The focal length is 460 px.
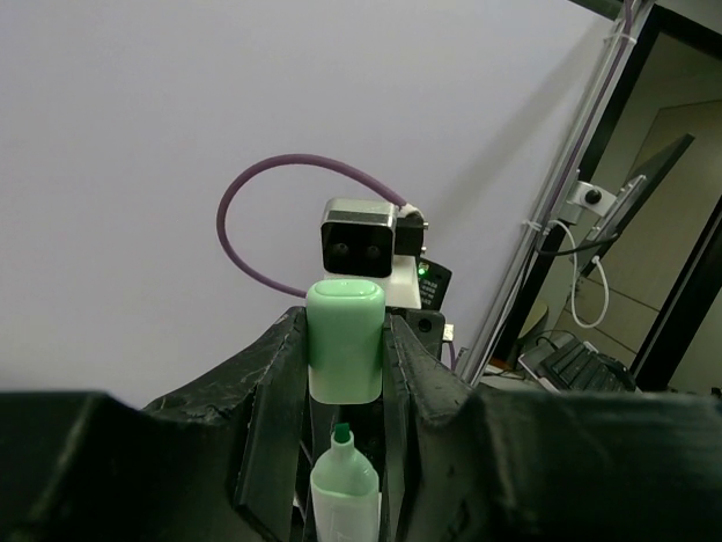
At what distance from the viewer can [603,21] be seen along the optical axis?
2.176ft

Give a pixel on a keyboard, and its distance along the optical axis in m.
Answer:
(568, 364), 0.711 m

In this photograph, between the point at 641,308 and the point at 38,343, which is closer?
the point at 38,343

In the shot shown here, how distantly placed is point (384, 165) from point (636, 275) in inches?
126.00

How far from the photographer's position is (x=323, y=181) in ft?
2.28

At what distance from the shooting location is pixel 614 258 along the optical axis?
3438mm

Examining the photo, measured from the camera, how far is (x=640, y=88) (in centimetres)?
336.0

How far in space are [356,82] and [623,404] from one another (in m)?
0.69

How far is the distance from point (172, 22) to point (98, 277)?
1.309 feet

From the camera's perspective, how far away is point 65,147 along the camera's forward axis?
671 mm

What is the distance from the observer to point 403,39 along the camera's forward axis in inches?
25.58

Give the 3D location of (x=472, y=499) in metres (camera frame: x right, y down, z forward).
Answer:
(0.007, 0.015, 0.029)

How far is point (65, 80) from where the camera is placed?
0.65 metres

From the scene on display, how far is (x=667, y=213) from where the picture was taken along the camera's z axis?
10.233 feet

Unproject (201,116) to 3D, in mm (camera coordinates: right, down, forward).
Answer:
(-233, -227, 666)

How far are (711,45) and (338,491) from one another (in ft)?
12.79

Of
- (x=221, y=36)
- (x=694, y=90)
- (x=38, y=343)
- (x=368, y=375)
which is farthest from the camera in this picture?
(x=694, y=90)

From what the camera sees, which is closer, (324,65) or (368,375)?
(368,375)
